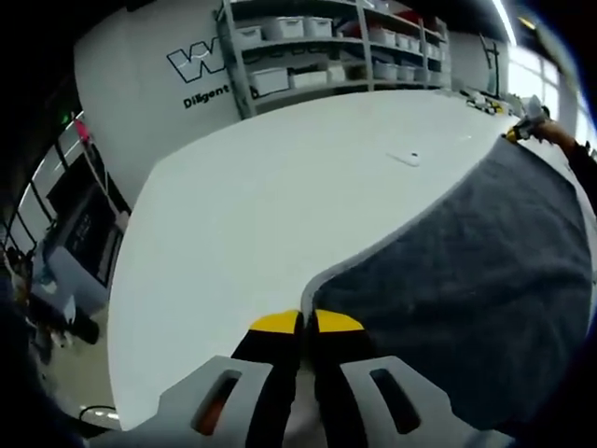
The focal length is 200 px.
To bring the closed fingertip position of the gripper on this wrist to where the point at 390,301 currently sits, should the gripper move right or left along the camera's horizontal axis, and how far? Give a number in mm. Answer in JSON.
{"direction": "right", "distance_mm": 61}

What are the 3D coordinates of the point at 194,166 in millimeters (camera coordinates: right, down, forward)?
(-237, -125, 380)

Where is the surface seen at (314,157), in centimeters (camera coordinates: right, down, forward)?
(2.0, -10.0, 29.0)

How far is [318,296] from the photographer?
127 mm

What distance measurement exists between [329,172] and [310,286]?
16.4 cm

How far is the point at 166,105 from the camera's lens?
4.845 ft

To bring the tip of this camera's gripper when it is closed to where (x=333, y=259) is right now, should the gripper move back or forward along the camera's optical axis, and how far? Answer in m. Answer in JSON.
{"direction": "forward", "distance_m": 0.030}

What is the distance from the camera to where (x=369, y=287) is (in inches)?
4.94

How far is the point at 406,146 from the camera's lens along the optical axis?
28.2cm

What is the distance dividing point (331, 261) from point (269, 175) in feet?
0.550

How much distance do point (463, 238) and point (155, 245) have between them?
0.345m

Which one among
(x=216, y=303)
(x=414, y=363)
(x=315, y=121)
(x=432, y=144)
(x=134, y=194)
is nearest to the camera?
(x=414, y=363)

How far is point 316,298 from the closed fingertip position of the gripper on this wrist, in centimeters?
1.3

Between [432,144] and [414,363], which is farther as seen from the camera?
[432,144]

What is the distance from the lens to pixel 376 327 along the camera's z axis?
104 millimetres

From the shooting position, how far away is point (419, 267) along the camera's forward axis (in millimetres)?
127

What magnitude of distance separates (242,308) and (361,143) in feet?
0.986

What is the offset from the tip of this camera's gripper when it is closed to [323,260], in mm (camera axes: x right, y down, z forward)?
(20, -21, 30)

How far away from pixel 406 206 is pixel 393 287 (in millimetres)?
96

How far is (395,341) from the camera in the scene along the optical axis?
9.4 centimetres

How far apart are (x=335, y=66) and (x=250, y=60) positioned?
3.338 ft

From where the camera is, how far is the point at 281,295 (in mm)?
138

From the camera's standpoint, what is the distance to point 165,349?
0.356 ft

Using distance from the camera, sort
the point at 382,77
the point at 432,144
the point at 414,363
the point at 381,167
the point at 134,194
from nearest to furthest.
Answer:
the point at 414,363
the point at 381,167
the point at 432,144
the point at 134,194
the point at 382,77

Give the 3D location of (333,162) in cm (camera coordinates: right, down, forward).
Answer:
(4.5, -8.5, 26.8)

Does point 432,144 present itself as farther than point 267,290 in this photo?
Yes

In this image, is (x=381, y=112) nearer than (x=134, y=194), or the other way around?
(x=381, y=112)
